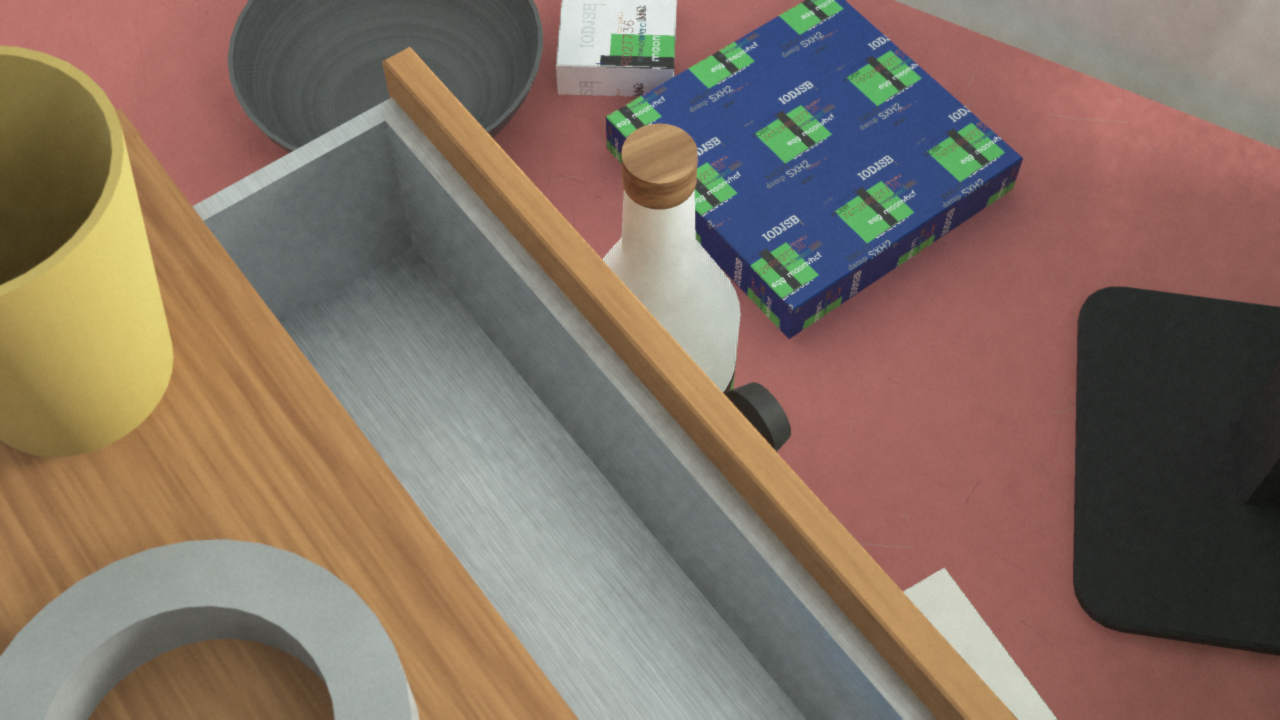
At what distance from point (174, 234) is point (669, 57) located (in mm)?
542

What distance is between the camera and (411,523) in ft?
1.474

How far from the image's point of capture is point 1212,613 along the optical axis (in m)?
0.816

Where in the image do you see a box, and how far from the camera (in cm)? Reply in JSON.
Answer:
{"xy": [615, 46], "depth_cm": 99.9}

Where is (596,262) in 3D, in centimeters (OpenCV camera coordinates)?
(-1.5, -3.3, 51.7)

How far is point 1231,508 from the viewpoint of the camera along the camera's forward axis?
2.783 ft

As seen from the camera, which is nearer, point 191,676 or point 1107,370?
point 191,676

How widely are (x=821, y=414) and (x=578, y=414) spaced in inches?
13.61

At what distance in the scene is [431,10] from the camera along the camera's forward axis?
3.380ft

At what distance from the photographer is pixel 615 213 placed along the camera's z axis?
965mm

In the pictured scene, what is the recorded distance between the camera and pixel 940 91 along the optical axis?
0.974 meters

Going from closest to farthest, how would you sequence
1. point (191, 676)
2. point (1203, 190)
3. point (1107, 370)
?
point (191, 676)
point (1107, 370)
point (1203, 190)

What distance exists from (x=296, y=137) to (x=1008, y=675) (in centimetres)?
54.4

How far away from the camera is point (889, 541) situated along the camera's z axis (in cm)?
84.9

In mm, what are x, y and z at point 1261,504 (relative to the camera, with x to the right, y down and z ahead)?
(341, 79, 846)

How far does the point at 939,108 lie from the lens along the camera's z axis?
96.6cm

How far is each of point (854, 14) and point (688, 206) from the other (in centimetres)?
43.5

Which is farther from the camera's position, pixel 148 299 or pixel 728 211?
pixel 728 211
